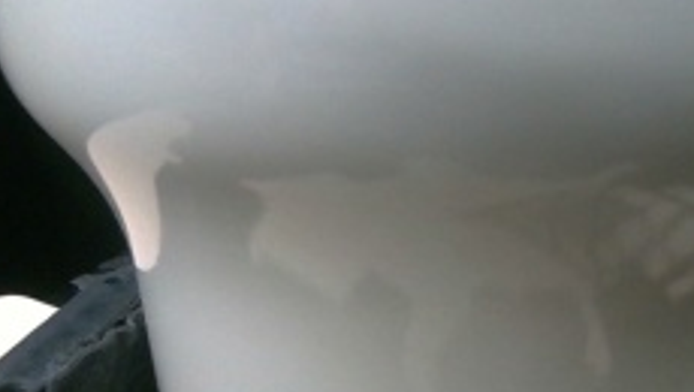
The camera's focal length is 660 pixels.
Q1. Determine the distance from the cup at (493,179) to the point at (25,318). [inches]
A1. 18 inches

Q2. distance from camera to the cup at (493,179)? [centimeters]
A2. 5 centimeters

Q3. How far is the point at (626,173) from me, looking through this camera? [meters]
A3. 0.04 meters

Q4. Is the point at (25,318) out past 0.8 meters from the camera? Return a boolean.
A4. false

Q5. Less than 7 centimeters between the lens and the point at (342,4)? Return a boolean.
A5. true

